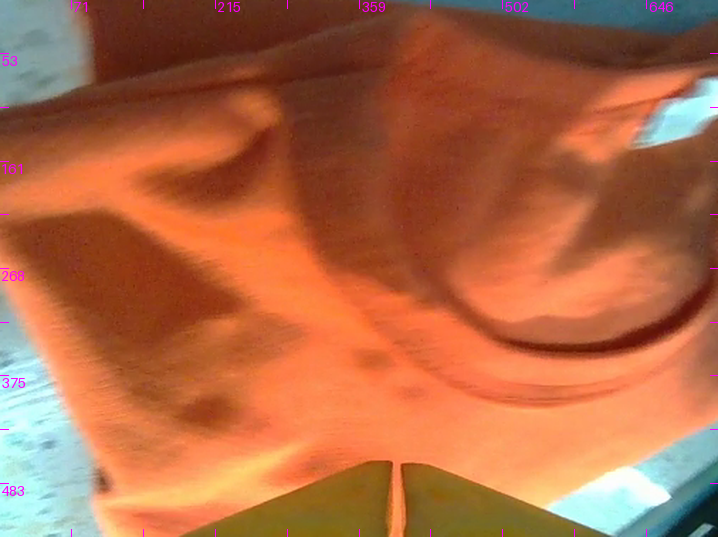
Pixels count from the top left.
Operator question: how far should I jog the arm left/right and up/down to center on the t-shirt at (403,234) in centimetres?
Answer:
right: 0.1, up: 3.6
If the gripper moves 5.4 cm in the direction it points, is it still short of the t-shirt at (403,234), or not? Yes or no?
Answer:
No
